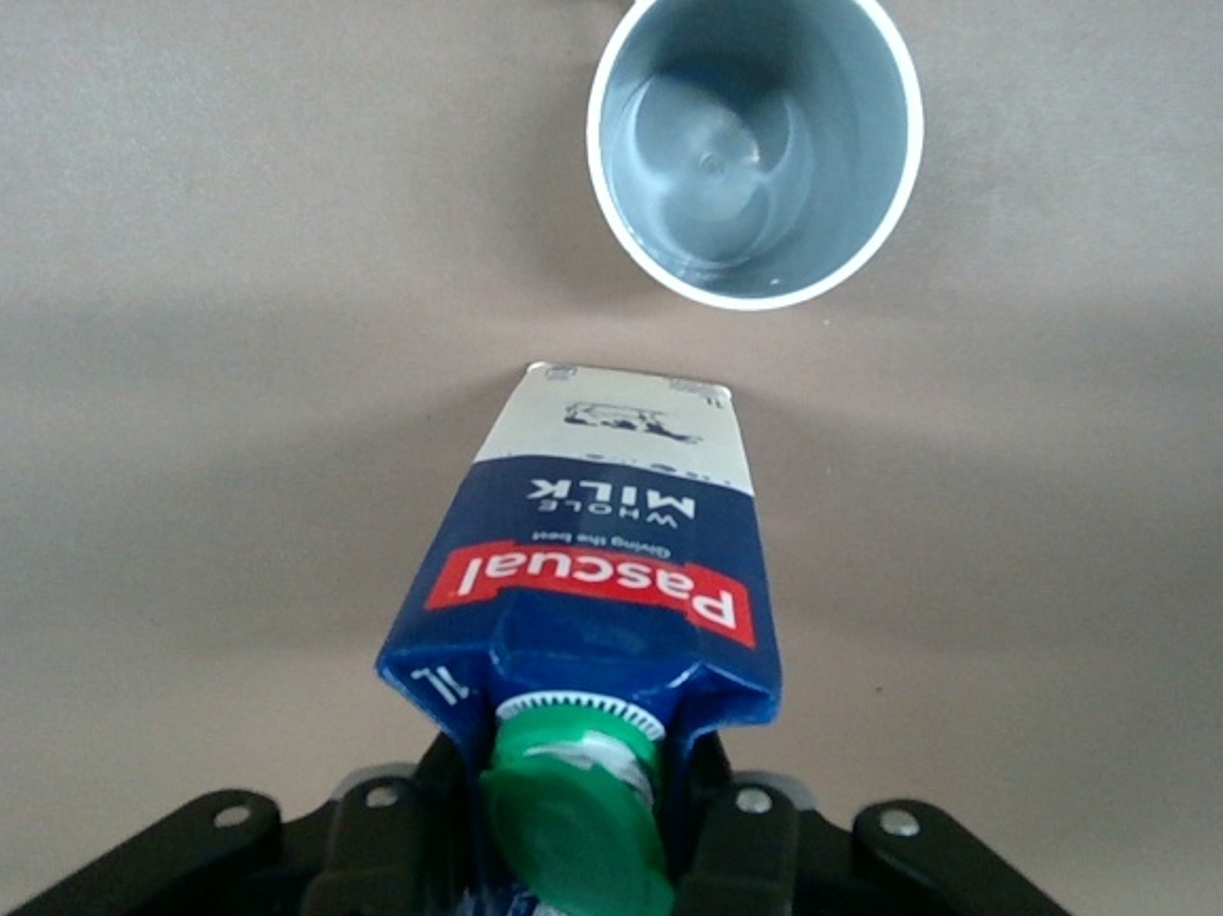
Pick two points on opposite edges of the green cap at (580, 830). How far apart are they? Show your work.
Real span ≈ 2.5 cm
Edges: (495, 840), (655, 822)
Apparent span = √((655 − 495)² + (840 − 822)²) = 161 px
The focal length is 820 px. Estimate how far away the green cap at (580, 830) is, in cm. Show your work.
Depth = focal length × real span ÷ apparent span = 820 × 2.5 ÷ 161 = 12.7 cm
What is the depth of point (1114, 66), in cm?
28.5
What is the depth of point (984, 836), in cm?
36.9
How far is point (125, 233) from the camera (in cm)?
29.3
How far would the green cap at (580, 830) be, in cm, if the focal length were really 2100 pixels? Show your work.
Depth = focal length × real span ÷ apparent span = 2100 × 2.5 ÷ 161 = 32.6 cm
